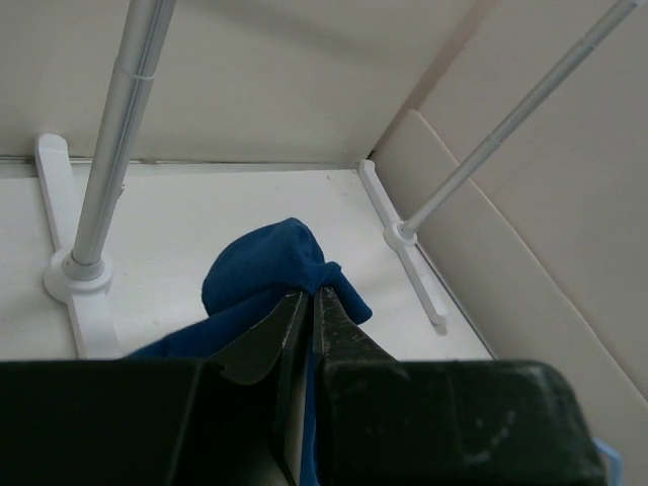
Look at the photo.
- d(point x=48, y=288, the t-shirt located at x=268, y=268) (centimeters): 33
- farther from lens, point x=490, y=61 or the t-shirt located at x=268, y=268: point x=490, y=61
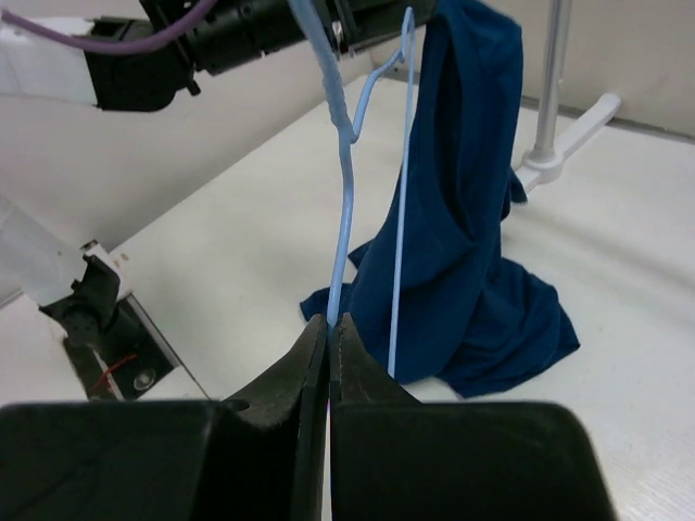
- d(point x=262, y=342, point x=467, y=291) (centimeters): 29
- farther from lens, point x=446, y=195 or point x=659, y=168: point x=659, y=168
